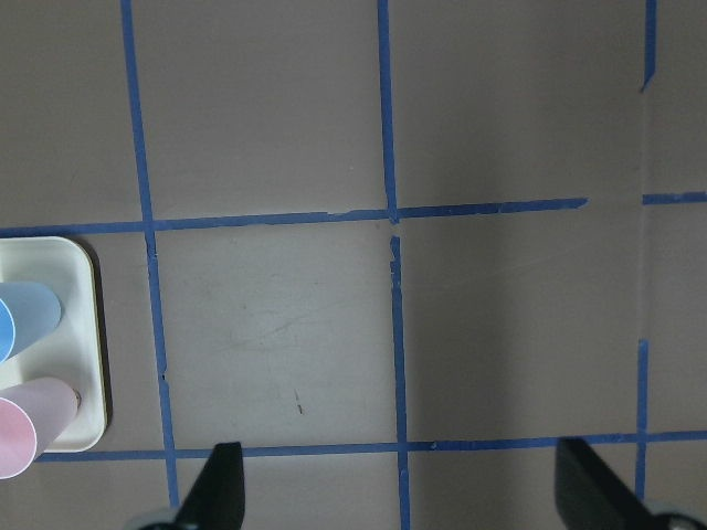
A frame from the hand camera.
How far left or right of the fingertips is the cup at 38,407? Use a full sentence.
Answer:
The arm's lateral step to align the jaws with the cup at 38,407 is 11.8 in to the left.
Tool tip moves 5 in along its heading. Still short of the cup at 38,407 afterwards?
Answer:
Yes
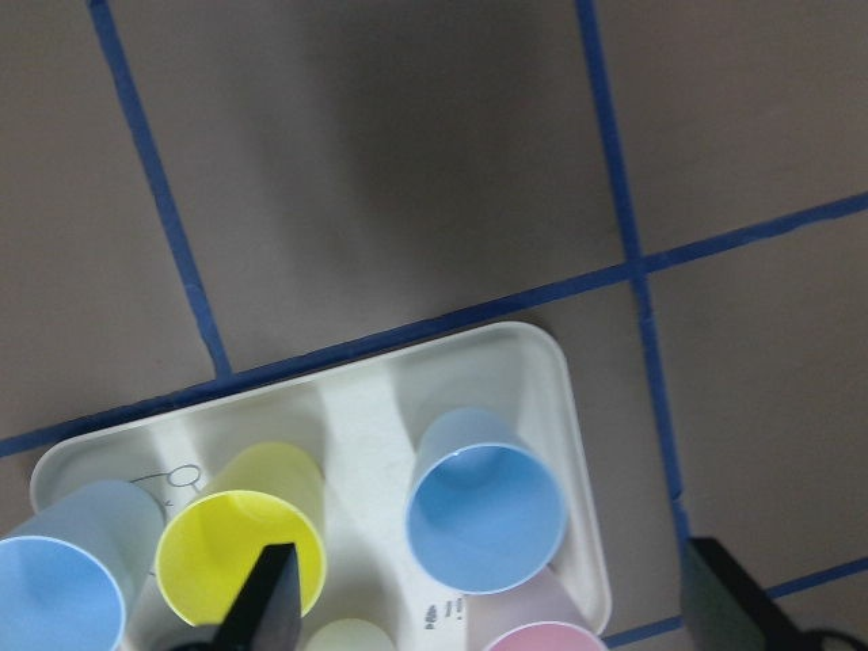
How far left or right of the fingertips is the cup at 266,514? Use a full sentence.
Answer:
The arm's lateral step to align the jaws with the cup at 266,514 is 4.3 in to the left.
Tool tip moves 3.4 in along its heading. Still short of the cup at 266,514 afterwards?
Answer:
Yes
